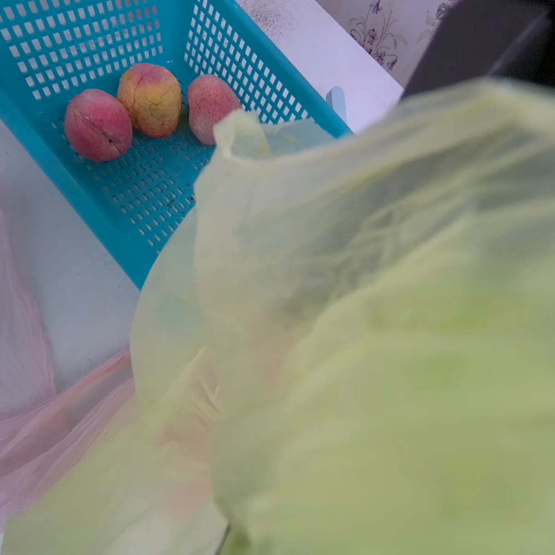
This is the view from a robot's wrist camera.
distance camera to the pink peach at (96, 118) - 12 inches
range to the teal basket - 12 inches
